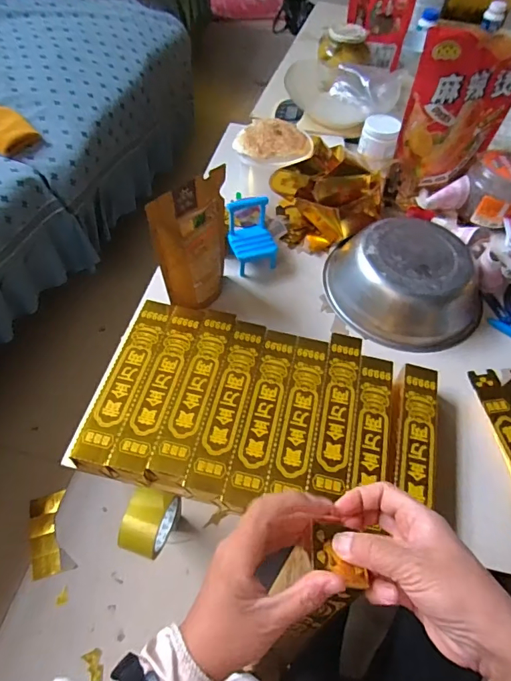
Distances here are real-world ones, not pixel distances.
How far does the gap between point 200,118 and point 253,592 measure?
2317 mm

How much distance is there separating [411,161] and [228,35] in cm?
174.2

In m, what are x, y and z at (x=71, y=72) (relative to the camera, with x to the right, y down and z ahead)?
(-0.499, -0.728, 1.203)

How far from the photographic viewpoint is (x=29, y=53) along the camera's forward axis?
3.953ft

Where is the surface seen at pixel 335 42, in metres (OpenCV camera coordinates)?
(0.173, -0.644, 0.956)

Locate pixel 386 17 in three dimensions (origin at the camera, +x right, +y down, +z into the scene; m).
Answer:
(0.291, -0.715, 0.981)

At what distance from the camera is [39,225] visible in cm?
104.4

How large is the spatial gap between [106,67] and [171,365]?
43.82 inches

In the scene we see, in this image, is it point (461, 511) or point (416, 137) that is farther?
point (416, 137)

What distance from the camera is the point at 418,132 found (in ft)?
2.452

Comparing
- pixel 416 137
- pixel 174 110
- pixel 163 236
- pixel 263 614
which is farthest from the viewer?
pixel 174 110

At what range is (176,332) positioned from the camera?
0.585 metres

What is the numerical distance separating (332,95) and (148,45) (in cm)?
75.0

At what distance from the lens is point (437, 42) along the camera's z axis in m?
0.646

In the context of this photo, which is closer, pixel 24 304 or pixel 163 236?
pixel 163 236

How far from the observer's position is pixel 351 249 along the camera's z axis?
0.693m

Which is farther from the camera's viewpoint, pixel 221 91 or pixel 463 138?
pixel 221 91

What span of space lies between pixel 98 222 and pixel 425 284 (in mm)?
944

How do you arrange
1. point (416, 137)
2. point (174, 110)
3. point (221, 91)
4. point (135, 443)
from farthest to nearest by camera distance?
point (221, 91), point (174, 110), point (416, 137), point (135, 443)

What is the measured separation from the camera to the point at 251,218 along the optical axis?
0.714m

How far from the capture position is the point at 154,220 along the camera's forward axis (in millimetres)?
524

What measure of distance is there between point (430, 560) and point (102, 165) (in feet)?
4.045

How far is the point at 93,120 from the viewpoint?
1167 mm
